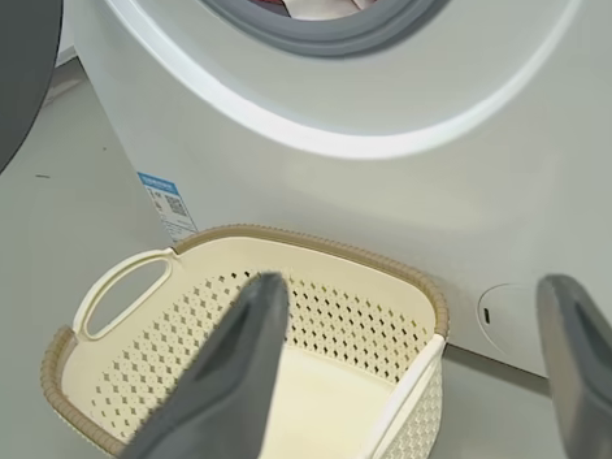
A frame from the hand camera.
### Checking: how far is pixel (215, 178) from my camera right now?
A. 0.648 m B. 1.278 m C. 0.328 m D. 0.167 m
A

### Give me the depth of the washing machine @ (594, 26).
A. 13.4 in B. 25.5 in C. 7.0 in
A

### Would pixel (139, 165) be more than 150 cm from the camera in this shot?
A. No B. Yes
A

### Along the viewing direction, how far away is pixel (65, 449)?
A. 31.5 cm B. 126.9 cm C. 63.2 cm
C

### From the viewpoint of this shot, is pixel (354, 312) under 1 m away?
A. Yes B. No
A

